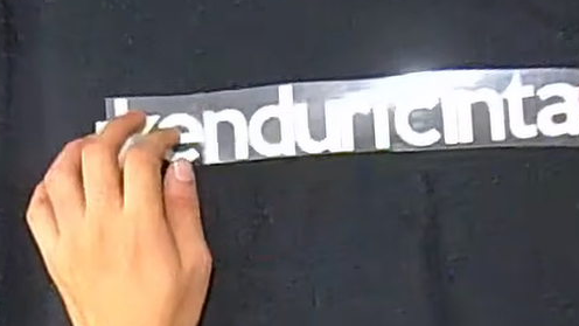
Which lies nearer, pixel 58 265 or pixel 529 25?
pixel 58 265

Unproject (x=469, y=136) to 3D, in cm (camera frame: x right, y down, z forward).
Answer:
(11.2, -1.7, 49.7)

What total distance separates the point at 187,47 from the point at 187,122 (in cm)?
5.7

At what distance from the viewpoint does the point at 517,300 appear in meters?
0.49

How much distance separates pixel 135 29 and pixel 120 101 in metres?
0.05

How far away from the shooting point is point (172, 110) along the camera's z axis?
51.3 centimetres

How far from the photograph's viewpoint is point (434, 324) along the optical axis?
0.50 metres

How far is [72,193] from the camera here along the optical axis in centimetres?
47.5

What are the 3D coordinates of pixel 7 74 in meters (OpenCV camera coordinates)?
(-0.184, -0.058, 0.522)

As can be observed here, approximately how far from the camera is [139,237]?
458 mm

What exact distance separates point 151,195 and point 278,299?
0.11 meters

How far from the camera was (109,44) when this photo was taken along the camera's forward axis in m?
0.53

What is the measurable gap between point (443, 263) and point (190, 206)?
160 mm

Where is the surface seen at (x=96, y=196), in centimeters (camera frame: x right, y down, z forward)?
(-11.2, 2.0, 46.5)

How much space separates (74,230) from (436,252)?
0.721ft

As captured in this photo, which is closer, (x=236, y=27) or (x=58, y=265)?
(x=58, y=265)

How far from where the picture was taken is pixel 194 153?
508mm

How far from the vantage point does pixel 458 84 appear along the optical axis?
0.50 metres

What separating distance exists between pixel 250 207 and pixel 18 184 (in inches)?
5.96

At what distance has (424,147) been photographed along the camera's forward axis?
19.67 inches
